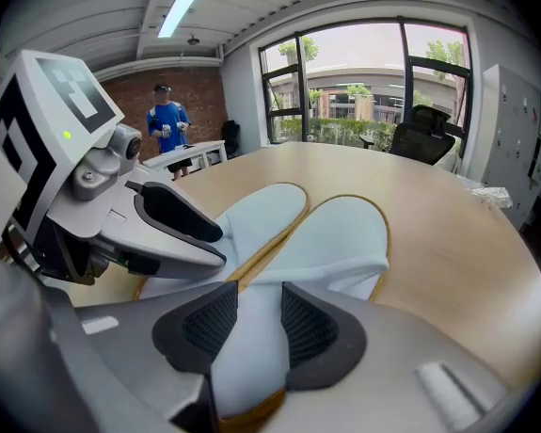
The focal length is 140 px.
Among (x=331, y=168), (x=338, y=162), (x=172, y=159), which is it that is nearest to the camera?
(x=331, y=168)

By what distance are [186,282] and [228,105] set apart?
3.71 meters

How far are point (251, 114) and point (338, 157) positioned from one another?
2787 mm

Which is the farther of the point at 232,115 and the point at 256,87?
the point at 232,115

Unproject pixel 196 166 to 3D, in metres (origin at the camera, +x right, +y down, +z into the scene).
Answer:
(-1.652, -1.120, 2.803)

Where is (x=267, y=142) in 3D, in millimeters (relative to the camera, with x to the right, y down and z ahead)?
(-51, -1569, 2782)

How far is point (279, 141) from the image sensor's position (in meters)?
2.70

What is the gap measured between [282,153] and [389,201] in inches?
15.60

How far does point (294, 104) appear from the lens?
2.07 meters

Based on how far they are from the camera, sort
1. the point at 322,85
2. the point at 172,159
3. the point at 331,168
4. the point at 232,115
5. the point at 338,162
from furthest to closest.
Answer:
the point at 232,115
the point at 322,85
the point at 172,159
the point at 338,162
the point at 331,168

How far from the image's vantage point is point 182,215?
13.3 centimetres

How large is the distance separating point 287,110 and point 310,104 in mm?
452

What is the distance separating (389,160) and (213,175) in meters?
0.58

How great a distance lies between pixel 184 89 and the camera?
1.91m

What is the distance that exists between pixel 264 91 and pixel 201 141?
168.8cm

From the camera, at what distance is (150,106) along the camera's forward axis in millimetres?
1625

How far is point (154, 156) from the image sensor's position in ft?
6.90

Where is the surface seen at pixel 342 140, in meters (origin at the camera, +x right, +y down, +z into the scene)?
(1.147, -1.192, 1.953)

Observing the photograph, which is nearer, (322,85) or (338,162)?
(338,162)

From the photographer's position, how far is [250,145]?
288.0cm

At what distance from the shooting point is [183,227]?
5.51 inches

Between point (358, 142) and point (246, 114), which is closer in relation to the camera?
point (358, 142)

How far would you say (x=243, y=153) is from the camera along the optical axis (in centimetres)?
318.1
